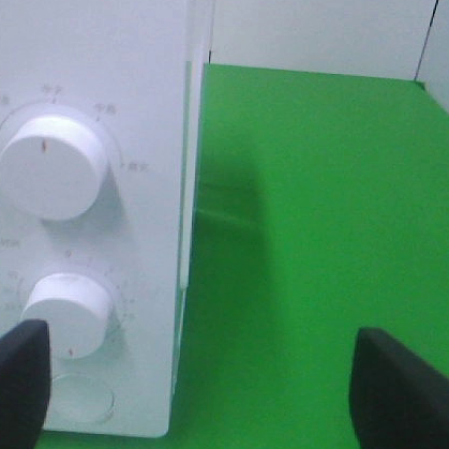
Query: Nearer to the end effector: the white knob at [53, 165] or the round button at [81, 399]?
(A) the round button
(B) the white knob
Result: (B)
